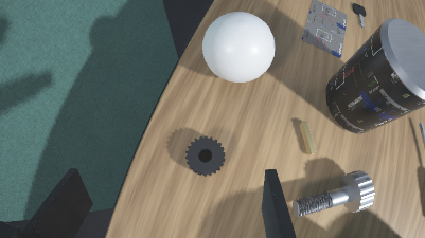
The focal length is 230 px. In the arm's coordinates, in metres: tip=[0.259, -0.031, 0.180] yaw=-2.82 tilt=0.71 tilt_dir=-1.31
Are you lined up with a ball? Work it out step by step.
Ball: at (238, 47)
Spot straight below the gripper: (192, 188)
Gap right in the image ≈ 0.040 m
Gap up in the image ≈ 0.106 m
Image right, in the arm's axes = (cos(yaw), sin(yaw)) = (cos(-2.82), sin(-2.82)) = (-0.949, -0.316)
Image up, in the arm's axes = (-sin(yaw), cos(yaw)) = (0.316, -0.949)
Move = gap right × image right + gap up × image up = 0.040 × (-0.949, -0.316) + 0.106 × (0.316, -0.949) = (-0.004, -0.113) m
New position = tip + move = (0.259, -0.031) + (-0.004, -0.113) = (0.255, -0.144) m
Length of the move = √((-0.004)² + (-0.113)²) = 0.113 m
Lined up (within 0.02 m)? 0.113 ≥ 0.02, so no
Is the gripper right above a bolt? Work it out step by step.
Bolt: at (351, 193)
Spot straight below the gripper: (192, 188)
Gap right in the image ≈ 0.141 m
Gap up in the image ≈ -0.012 m
Image right, in the arm's axes = (cos(yaw), sin(yaw)) = (cos(-2.82), sin(-2.82)) = (-0.949, -0.316)
Image up, in the arm's axes = (-sin(yaw), cos(yaw)) = (0.316, -0.949)
Move = gap right × image right + gap up × image up = 0.141 × (-0.949, -0.316) + (-0.012) × (0.316, -0.949) = (-0.138, -0.033) m
New position = tip + move = (0.259, -0.031) + (-0.138, -0.033) = (0.121, -0.064) m
Length of the move = √((-0.138)² + (-0.033)²) = 0.142 m
Lined up (within 0.02 m)? 0.142 ≥ 0.02, so no
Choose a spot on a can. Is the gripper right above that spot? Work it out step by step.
Can: at (386, 78)
Spot straight below the gripper: (192, 188)
Gap right in the image ≈ 0.141 m
Gap up in the image ≈ 0.067 m
Image right, in the arm's axes = (cos(yaw), sin(yaw)) = (cos(-2.82), sin(-2.82)) = (-0.949, -0.316)
Image up, in the arm's axes = (-sin(yaw), cos(yaw)) = (0.316, -0.949)
Move = gap right × image right + gap up × image up = 0.141 × (-0.949, -0.316) + 0.067 × (0.316, -0.949) = (-0.113, -0.108) m
New position = tip + move = (0.259, -0.031) + (-0.113, -0.108) = (0.146, -0.139) m
Length of the move = √((-0.113)² + (-0.108)²) = 0.156 m
Lined up (within 0.02 m)? 0.156 ≥ 0.02, so no
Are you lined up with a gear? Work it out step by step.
Gear: at (202, 146)
Spot straight below the gripper: (192, 188)
Gap right in the image ≈ 0.010 m
Gap up in the image ≈ 0.037 m
Image right, in the arm's axes = (cos(yaw), sin(yaw)) = (cos(-2.82), sin(-2.82)) = (-0.949, -0.316)
Image up, in the arm's axes = (-sin(yaw), cos(yaw)) = (0.316, -0.949)
Move = gap right × image right + gap up × image up = 0.010 × (-0.949, -0.316) + 0.037 × (0.316, -0.949) = (0.002, -0.038) m
New position = tip + move = (0.259, -0.031) + (0.002, -0.038) = (0.261, -0.069) m
Length of the move = √(0.002² + (-0.038)²) = 0.038 m
Lined up (within 0.02 m)? 0.038 ≥ 0.02, so no
